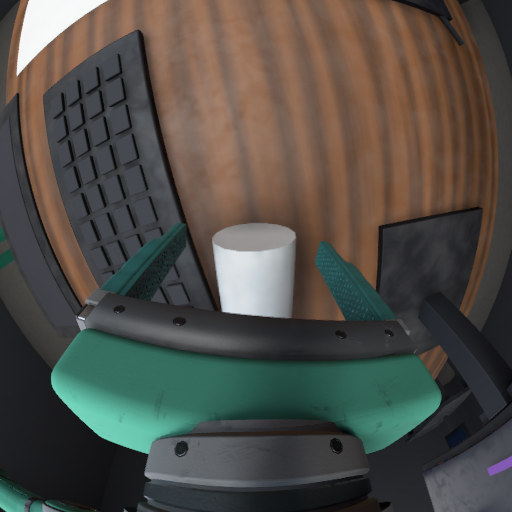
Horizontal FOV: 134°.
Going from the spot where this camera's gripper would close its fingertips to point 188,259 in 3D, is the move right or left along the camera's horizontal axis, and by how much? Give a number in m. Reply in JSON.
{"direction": "left", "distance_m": 0.084}

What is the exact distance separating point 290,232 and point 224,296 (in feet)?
0.330

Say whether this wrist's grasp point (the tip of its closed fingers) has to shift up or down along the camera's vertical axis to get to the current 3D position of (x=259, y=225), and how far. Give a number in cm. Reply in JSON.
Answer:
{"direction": "up", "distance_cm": 2.5}

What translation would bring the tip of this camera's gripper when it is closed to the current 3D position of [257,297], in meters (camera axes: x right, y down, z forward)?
(0.005, 0.053, 0.007)

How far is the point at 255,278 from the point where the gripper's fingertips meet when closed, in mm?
33

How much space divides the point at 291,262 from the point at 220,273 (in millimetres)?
74

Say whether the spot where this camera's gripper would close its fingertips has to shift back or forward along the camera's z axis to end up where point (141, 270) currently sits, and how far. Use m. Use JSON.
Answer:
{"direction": "back", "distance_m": 0.094}

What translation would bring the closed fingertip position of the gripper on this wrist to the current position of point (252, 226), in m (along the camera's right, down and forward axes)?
(-0.001, -0.023, 0.054)

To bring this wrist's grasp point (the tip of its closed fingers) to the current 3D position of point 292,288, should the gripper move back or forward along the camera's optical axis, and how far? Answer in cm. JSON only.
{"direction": "forward", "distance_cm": 3.6}

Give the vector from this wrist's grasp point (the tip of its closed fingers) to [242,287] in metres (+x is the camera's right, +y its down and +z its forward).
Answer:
(-0.010, 0.043, 0.003)

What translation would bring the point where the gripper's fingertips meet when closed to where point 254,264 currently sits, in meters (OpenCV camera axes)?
(0.002, 0.020, -0.009)

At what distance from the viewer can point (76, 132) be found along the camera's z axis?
192mm

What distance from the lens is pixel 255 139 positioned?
0.758 ft

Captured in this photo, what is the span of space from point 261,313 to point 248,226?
0.342 feet

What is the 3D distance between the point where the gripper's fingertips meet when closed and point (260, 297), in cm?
5.4

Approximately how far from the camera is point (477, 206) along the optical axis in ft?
0.848

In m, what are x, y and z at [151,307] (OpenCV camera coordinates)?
(-0.038, 0.019, 0.073)

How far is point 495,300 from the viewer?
1.398 meters

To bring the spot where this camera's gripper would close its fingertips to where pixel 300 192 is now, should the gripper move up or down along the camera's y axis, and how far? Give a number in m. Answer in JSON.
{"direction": "up", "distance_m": 0.066}

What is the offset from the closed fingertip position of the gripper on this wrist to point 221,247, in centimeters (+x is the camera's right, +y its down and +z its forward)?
(-3.0, 0.4, -0.2)
